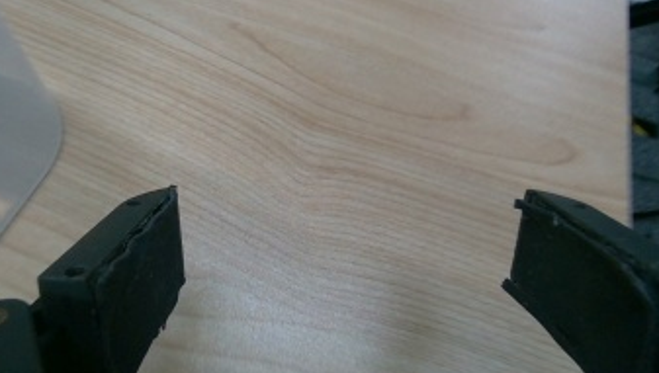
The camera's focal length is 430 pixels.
Which is the more distant of the surface at 186,170 and the surface at 413,30?
surface at 413,30

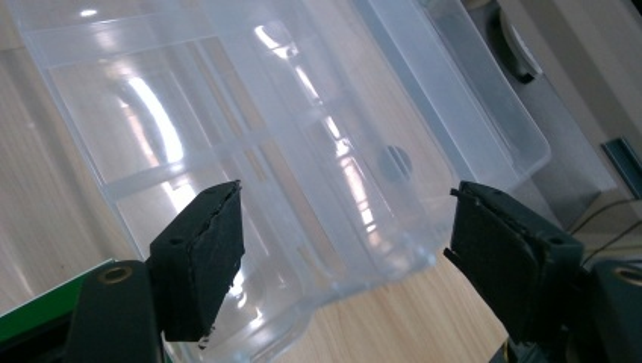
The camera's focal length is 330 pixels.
Which is the more distant of the surface at 632,248 and the surface at 29,221?
surface at 632,248

